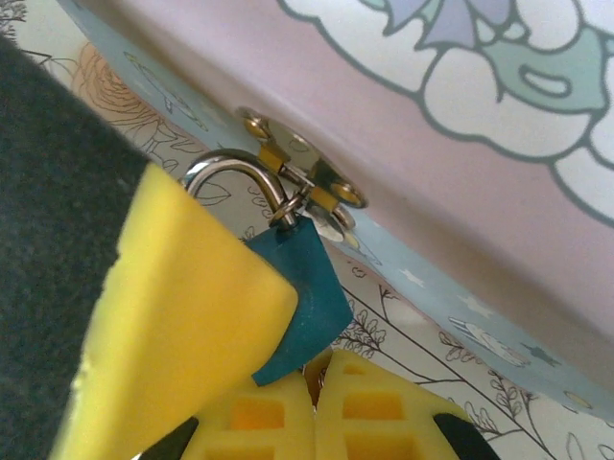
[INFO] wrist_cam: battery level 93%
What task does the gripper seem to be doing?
It seems to be handling a padlock that hangs from the latch of a box.
What's the range from the camera to point 223,199? Roughly is fine.
~0.12m.
What's the camera depth reading for the cartoon-printed box @ 432,163? Roughly is fine.
~0.04m.
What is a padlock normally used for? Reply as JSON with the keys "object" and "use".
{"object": "padlock", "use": "keeping something such as a box, door or locker securely shut"}
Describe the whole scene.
A pastel box with cartoon clouds and stars printed on it sits on a surface with a floral line-drawing pattern. A teal padlock with a silver shackle hangs at the box's metal latch. Yellow gripper fingers reach in from the bottom and left, with a dark, rough-textured surface at the far left.
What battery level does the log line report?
93%
